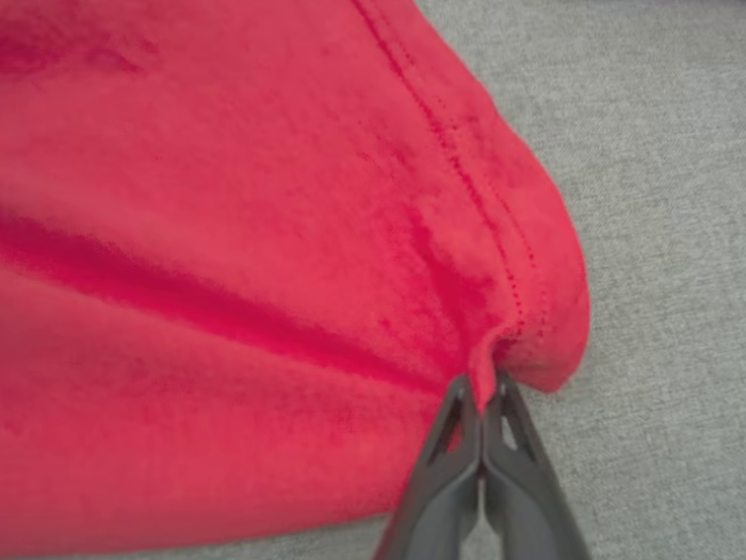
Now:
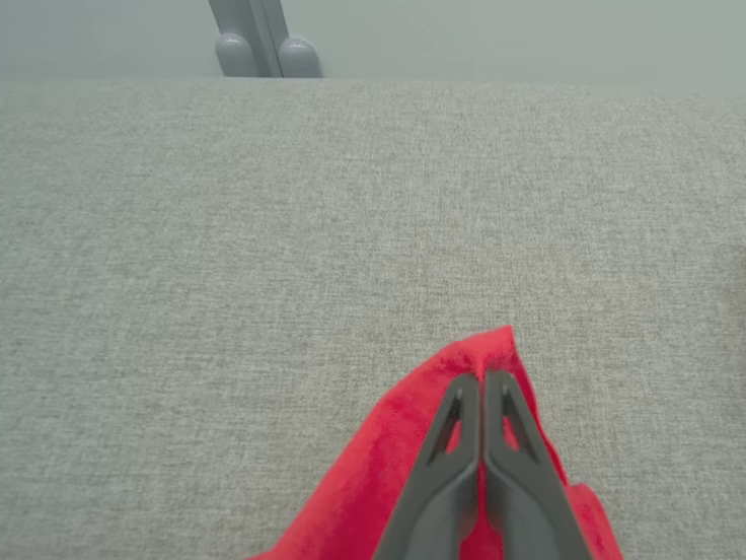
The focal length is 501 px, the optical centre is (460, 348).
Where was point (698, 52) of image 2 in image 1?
out of view
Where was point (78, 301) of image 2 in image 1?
out of view
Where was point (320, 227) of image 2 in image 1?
out of view
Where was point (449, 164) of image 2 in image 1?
out of view
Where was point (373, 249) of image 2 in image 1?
out of view
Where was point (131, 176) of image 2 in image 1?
out of view
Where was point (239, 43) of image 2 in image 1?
out of view
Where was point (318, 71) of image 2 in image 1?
out of view
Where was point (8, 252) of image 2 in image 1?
out of view
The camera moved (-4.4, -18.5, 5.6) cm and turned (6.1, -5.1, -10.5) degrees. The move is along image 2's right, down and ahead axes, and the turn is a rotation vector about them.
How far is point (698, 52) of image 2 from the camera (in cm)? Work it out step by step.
In image 1: out of view, so can't triangulate
Estimated depth: about 52.9 cm
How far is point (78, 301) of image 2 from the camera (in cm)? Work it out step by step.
In image 1: out of view, so can't triangulate
Estimated depth: about 17.3 cm
